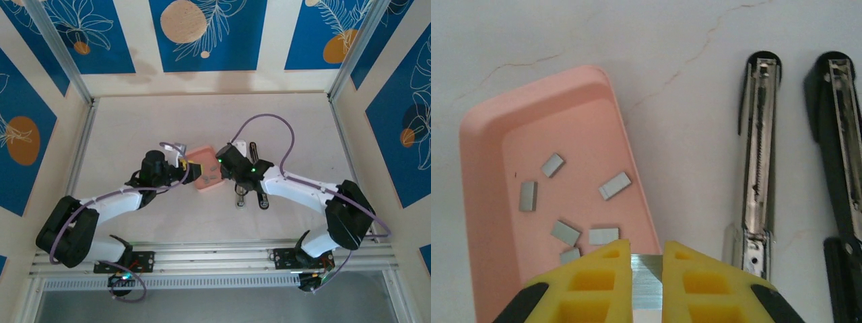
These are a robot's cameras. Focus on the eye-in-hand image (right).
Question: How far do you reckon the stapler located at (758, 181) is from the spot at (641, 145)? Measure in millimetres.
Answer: 99 millimetres

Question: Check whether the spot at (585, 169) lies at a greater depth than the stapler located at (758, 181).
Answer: yes

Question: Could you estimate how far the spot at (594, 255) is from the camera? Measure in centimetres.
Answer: 7.9 centimetres

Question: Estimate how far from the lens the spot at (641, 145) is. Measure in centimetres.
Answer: 23.1 centimetres

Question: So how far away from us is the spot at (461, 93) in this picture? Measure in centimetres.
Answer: 27.7 centimetres

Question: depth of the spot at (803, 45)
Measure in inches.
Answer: 9.1 inches

